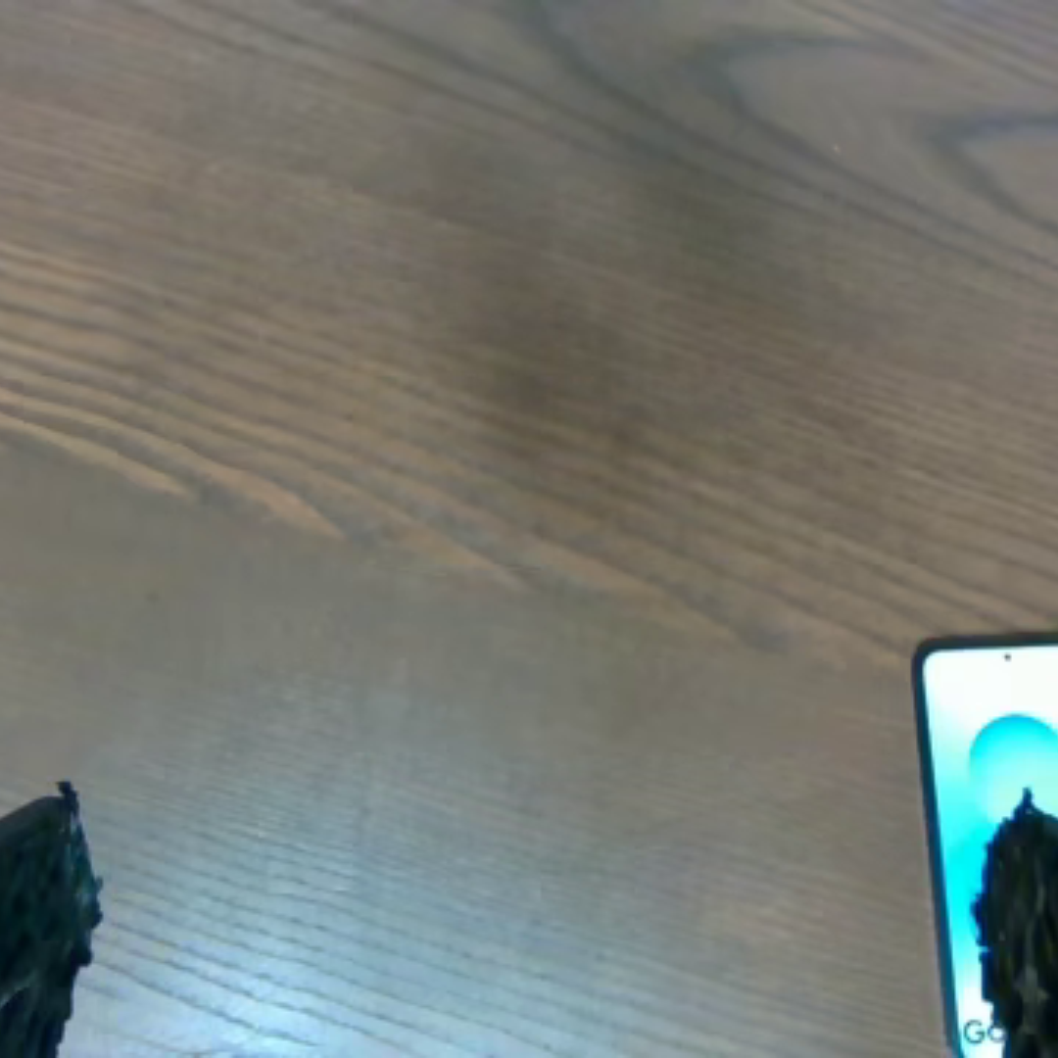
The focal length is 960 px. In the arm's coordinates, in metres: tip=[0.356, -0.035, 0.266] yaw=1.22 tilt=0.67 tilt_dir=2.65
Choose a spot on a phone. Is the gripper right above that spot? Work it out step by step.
Phone: at (1006, 689)
Spot straight below the gripper: (460, 764)
Gap right in the picture ≈ 0.215 m
Gap up in the picture ≈ 0.031 m
Picture right, in the arm's axes = (cos(yaw), sin(yaw)) = (cos(1.22), sin(1.22)) = (0.344, 0.939)
Picture up, in the arm's axes = (-sin(yaw), cos(yaw)) = (-0.939, 0.344)
Move = gap right × picture right + gap up × picture up = 0.215 × (0.344, 0.939) + 0.031 × (-0.939, 0.344) = (0.045, 0.213) m
New position = tip + move = (0.356, -0.035) + (0.045, 0.213) = (0.401, 0.178) m
Distance to move = √(0.045² + 0.213²) = 0.218 m
Lined up (within 0.02 m)? 0.218 ≥ 0.02, so no
